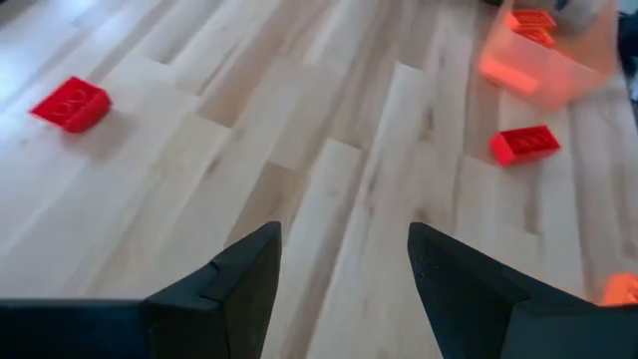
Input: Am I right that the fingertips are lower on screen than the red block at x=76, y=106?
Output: yes
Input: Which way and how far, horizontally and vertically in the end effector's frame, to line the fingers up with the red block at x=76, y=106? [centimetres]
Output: left 21.5 centimetres / up 2.4 centimetres
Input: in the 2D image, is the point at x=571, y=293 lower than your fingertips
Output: yes
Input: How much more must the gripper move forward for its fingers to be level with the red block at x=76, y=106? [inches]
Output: 6.9 inches
